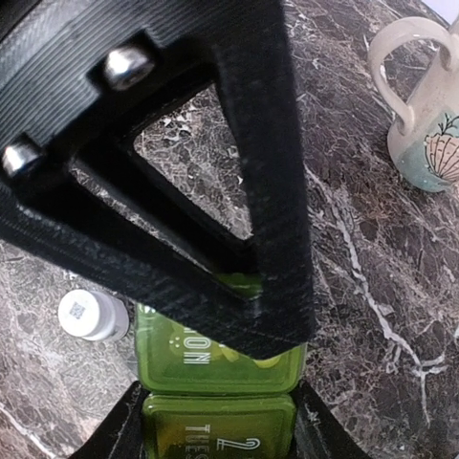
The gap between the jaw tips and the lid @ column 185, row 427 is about 0.022 m.
